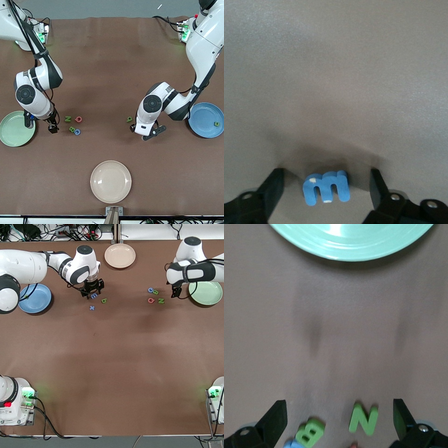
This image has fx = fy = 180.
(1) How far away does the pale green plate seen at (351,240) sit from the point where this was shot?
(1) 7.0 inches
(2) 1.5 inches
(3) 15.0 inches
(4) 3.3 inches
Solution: (1) 7.0 inches
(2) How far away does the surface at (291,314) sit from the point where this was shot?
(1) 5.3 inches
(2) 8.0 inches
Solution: (2) 8.0 inches
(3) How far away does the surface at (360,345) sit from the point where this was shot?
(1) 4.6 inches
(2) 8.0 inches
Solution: (2) 8.0 inches
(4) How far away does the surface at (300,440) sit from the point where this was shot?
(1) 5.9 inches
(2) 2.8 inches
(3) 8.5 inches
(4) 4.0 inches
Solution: (3) 8.5 inches
